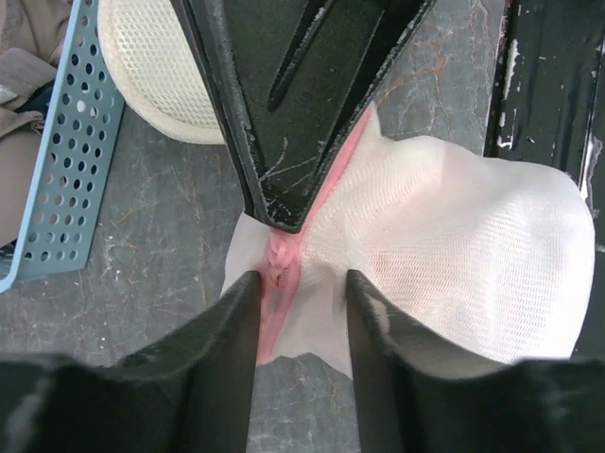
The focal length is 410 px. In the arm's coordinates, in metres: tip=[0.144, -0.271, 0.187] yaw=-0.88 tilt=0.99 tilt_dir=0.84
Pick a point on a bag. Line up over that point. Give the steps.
Bag: at (467, 236)
Where the gripper would land: (302, 278)
Offset right in the image ≈ 0.059 m
Offset up in the image ≈ 0.015 m
Image right, in the arm's axes = (cos(yaw), sin(yaw)) = (cos(-0.88), sin(-0.88)) = (0.637, -0.771)
Image up, in the arm's axes = (-sin(yaw), cos(yaw)) = (0.771, 0.637)
Move = offset right * image right + offset up * image up = 0.059 * (0.637, -0.771) + 0.015 * (0.771, 0.637) = (0.049, -0.036) m
Target = tip + move = (0.144, -0.271) + (0.049, -0.036) = (0.193, -0.307) m
Distance to move = sqrt(0.049^2 + (-0.036)^2) = 0.061 m
Lined up before the move (within 0.02 m)? 0.061 >= 0.02, so no
